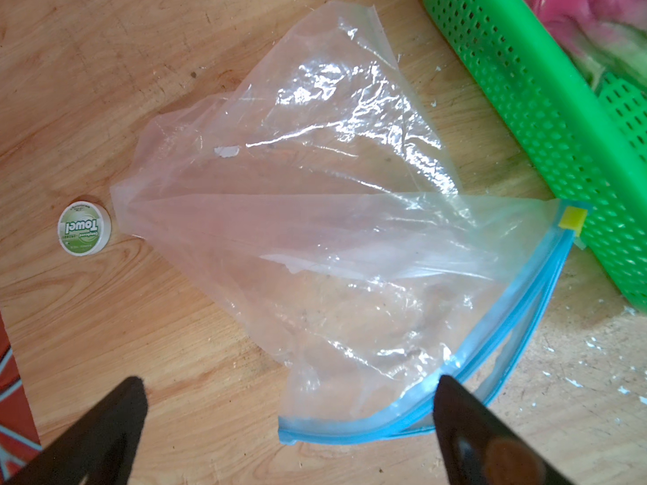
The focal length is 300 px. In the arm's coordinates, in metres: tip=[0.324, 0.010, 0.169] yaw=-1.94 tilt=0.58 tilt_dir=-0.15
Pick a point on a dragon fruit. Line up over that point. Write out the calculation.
Dragon fruit: pixel (624, 16)
Where the gripper would land: (312, 307)
Error right in the picture ≈ 0.213 m
Error up in the picture ≈ 0.189 m
Picture right, in the arm's axes = (cos(yaw), sin(yaw)) = (cos(-1.94), sin(-1.94)) = (-0.361, -0.933)
Picture up, in the arm's axes = (-sin(yaw), cos(yaw)) = (0.933, -0.361)
Move = error right × picture right + error up × picture up = 0.213 × (-0.361, -0.933) + 0.189 × (0.933, -0.361) = (0.099, -0.267) m
Target = tip + move = (0.324, 0.010) + (0.099, -0.267) = (0.423, -0.257) m
Length of the move = √(0.099² + (-0.267)²) = 0.285 m
Lined up before the move (within 0.02 m)? 0.285 ≥ 0.02, so no
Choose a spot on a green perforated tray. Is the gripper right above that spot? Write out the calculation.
Green perforated tray: pixel (615, 154)
Where the gripper would land: (312, 307)
Error right in the picture ≈ 0.166 m
Error up in the picture ≈ 0.089 m
Picture right, in the arm's axes = (cos(yaw), sin(yaw)) = (cos(-1.94), sin(-1.94)) = (-0.361, -0.933)
Picture up, in the arm's axes = (-sin(yaw), cos(yaw)) = (0.933, -0.361)
Move = error right × picture right + error up × picture up = 0.166 × (-0.361, -0.933) + 0.089 × (0.933, -0.361) = (0.023, -0.187) m
Target = tip + move = (0.324, 0.010) + (0.023, -0.187) = (0.347, -0.177) m
Length of the move = √(0.023² + (-0.187)²) = 0.188 m
Lined up (within 0.02 m)? 0.188 ≥ 0.02, so no
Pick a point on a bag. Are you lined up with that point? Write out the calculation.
Bag: pixel (290, 188)
Where the gripper would land: (312, 307)
Error right in the picture ≈ -0.018 m
Error up in the picture ≈ 0.093 m
Picture right, in the arm's axes = (cos(yaw), sin(yaw)) = (cos(-1.94), sin(-1.94)) = (-0.361, -0.933)
Picture up, in the arm's axes = (-sin(yaw), cos(yaw)) = (0.933, -0.361)
Move = error right × picture right + error up × picture up = -0.018 × (-0.361, -0.933) + 0.093 × (0.933, -0.361) = (0.093, -0.017) m
Target = tip + move = (0.324, 0.010) + (0.093, -0.017) = (0.417, -0.007) m
Length of the move = √(0.093² + (-0.017)²) = 0.095 m
Lined up (within 0.02 m)? 0.095 ≥ 0.02, so no
